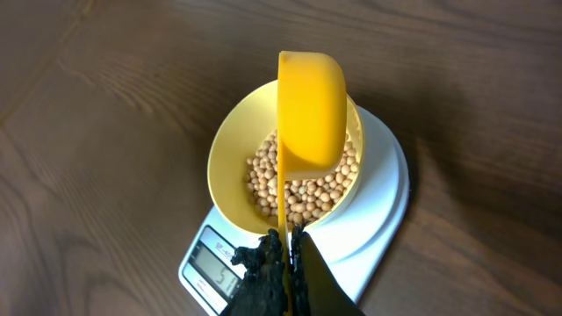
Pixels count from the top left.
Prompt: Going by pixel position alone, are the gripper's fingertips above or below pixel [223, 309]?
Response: above

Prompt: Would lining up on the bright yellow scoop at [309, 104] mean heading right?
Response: yes

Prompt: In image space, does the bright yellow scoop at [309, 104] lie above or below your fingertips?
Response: above

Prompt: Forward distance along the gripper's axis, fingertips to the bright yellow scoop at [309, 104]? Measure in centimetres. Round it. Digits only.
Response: 4

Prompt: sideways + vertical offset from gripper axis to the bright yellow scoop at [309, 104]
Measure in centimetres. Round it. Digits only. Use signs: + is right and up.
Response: [1, 4]

